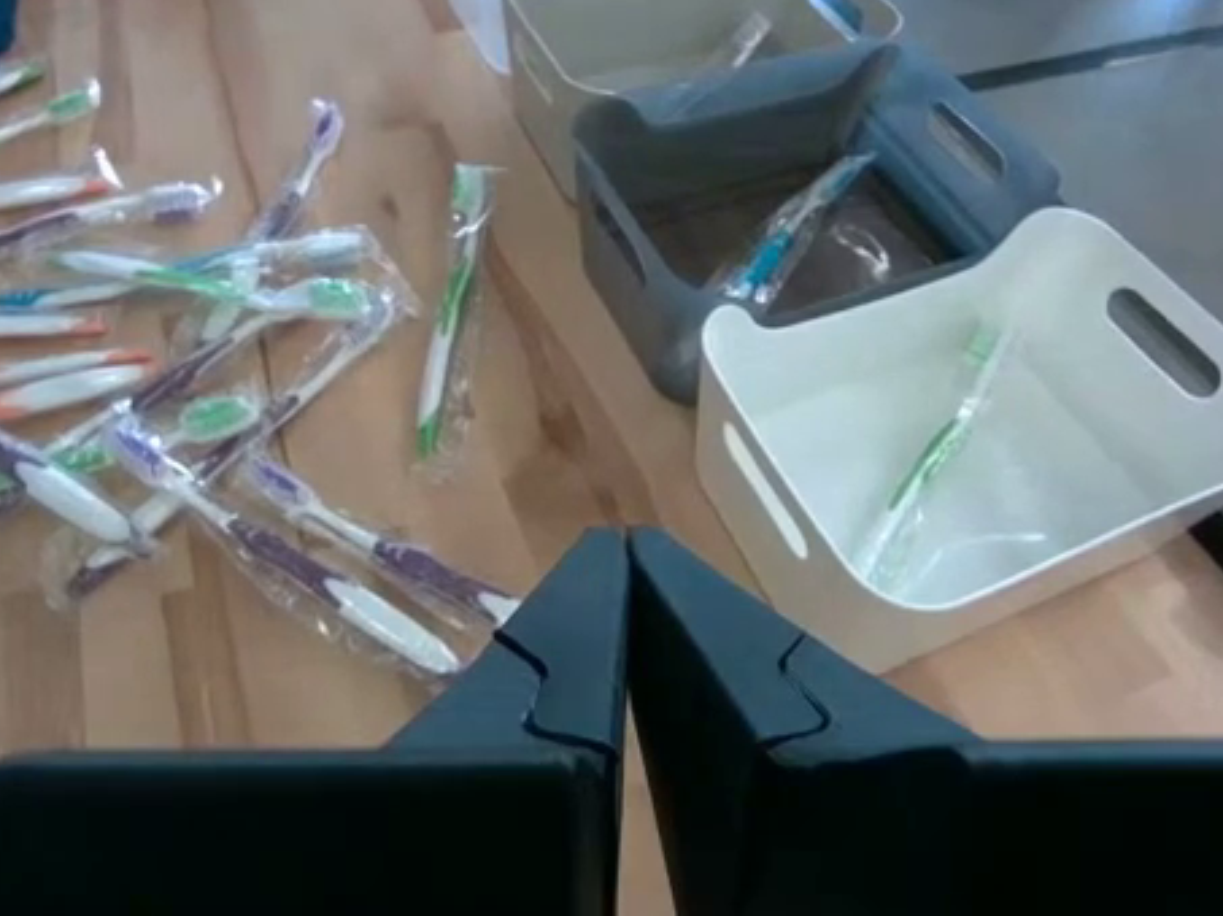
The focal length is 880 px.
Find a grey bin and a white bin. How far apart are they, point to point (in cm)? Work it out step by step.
Grey bin: pixel (684, 182), depth: about 47.4 cm
White bin: pixel (1105, 455), depth: about 38.9 cm
Difference across the image: about 22.8 cm
Depth difference = 47.4 - 38.9 = 8.5 cm
Total distance = sqrt(difference across the image^2 + depth difference^2) = sqrt(22.8^2 + 8.5^2) = 24.3 cm
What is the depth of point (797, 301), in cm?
44.6
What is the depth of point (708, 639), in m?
0.074
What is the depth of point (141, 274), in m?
0.438
